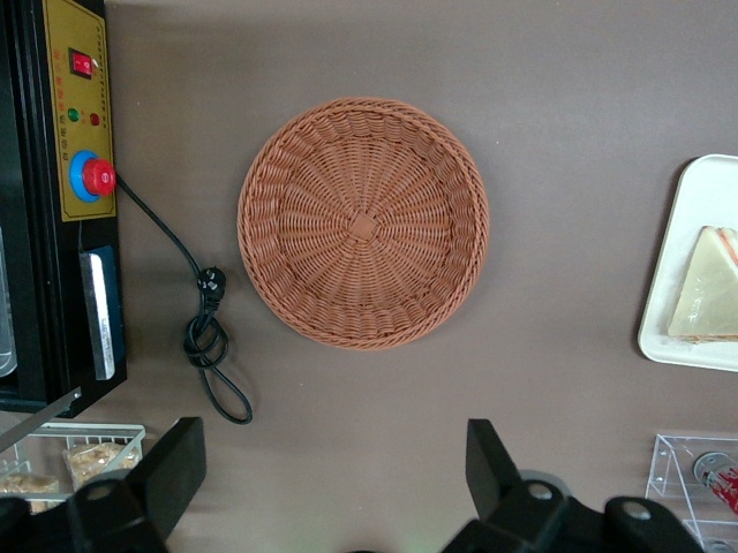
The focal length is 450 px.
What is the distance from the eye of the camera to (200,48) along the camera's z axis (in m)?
0.535

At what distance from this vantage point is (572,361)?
0.599m

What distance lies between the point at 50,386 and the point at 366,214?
0.410 m

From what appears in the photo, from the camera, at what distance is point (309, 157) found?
0.545 m

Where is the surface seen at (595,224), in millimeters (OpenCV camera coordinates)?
(280, -73, 558)

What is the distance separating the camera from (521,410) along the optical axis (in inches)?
24.31

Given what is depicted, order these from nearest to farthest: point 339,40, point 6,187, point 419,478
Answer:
point 6,187 < point 339,40 < point 419,478

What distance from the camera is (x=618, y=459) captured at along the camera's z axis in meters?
0.626

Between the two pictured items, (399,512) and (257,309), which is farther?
(399,512)

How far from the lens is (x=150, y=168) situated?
569 millimetres

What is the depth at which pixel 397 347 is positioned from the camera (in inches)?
23.85

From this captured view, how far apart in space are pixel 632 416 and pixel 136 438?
690 mm

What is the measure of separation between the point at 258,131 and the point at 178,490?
498mm

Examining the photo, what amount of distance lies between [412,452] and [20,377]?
49.2 centimetres

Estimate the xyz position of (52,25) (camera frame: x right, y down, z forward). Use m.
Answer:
(-0.321, -0.258, 0.448)

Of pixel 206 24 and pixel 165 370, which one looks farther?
pixel 165 370

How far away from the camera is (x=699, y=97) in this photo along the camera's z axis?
0.521 metres

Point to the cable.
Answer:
[206, 346]
